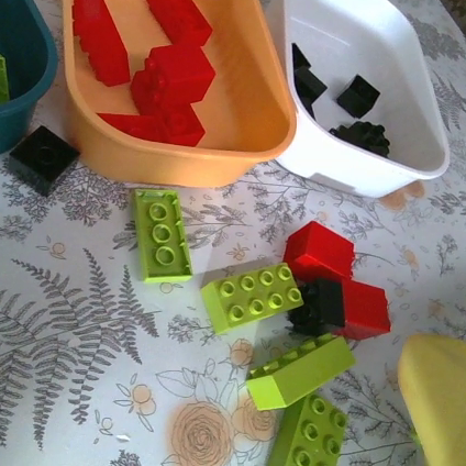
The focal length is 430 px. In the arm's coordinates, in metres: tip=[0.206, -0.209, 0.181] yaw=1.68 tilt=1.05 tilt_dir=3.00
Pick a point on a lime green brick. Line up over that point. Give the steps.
Lime green brick: at (253, 296)
Going straight down, the gripper lands at: (62, 421)
Offset right in the image ≈ 0.110 m
Offset up in the image ≈ 0.074 m
Image right, in the arm's axes = (cos(yaw), sin(yaw)) = (cos(1.68), sin(1.68)) = (-0.109, 0.994)
Image up, in the arm's axes = (-sin(yaw), cos(yaw)) = (-0.994, -0.109)
Move = offset right × image right + offset up × image up = 0.110 × (-0.109, 0.994) + 0.074 × (-0.994, -0.109) = (-0.086, 0.101) m
New position = tip + move = (0.206, -0.209) + (-0.086, 0.101) = (0.120, -0.108) m
Length of the move = √((-0.086)² + 0.101²) = 0.133 m
Lined up to begin with (within 0.02 m)? 0.133 ≥ 0.02, so no
